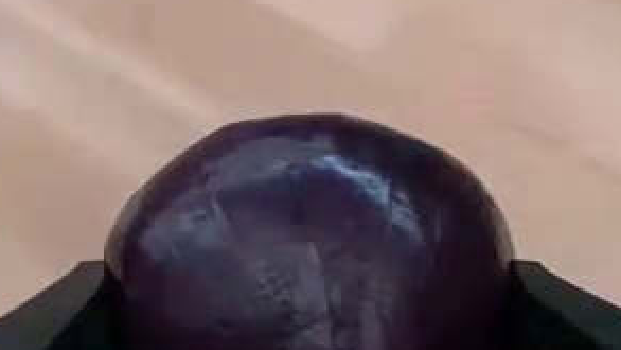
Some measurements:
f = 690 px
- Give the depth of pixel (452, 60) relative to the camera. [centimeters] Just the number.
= 28.2
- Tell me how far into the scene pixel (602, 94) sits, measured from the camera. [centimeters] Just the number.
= 27.1
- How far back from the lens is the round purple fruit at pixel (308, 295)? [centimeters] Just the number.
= 8.5
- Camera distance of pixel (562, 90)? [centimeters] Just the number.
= 27.3
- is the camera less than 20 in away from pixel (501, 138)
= Yep.
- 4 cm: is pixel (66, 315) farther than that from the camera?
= Yep.
